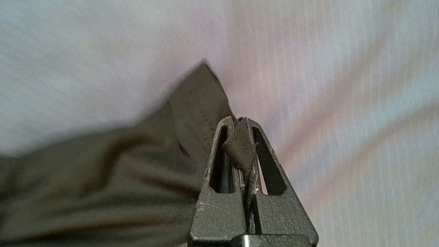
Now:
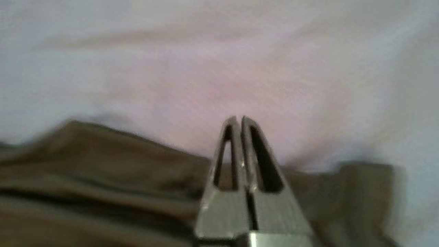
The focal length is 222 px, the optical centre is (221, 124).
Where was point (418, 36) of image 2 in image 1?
out of view
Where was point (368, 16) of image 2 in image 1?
out of view
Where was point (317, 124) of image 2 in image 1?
[153, 79]
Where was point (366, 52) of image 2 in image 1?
out of view
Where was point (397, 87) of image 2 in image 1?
[234, 18]
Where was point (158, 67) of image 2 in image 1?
out of view
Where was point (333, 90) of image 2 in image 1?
[164, 33]
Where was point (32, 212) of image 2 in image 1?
out of view
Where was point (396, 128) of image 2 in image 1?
[240, 67]
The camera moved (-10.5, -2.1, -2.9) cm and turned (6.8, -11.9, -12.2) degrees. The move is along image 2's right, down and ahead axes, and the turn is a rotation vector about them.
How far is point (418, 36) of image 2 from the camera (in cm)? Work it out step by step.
In image 1: out of view, so can't triangulate
Estimated depth: about 20.9 cm
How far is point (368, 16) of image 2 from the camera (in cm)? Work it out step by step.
In image 1: out of view, so can't triangulate
Estimated depth: about 21.6 cm
